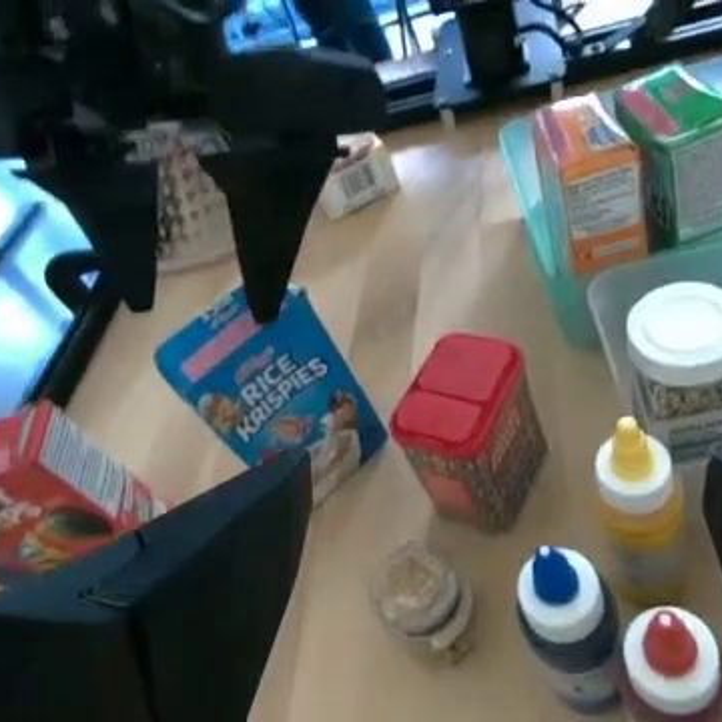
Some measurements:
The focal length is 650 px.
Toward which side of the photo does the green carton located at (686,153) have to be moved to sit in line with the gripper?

left

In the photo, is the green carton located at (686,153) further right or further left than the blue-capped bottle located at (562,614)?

right

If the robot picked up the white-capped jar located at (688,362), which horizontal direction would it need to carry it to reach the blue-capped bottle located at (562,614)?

left

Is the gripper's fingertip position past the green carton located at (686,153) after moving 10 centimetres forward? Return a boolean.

false

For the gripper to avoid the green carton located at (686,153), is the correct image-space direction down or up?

down

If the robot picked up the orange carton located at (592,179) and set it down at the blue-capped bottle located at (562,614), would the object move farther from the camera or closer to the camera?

closer

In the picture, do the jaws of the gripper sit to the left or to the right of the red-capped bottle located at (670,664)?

left

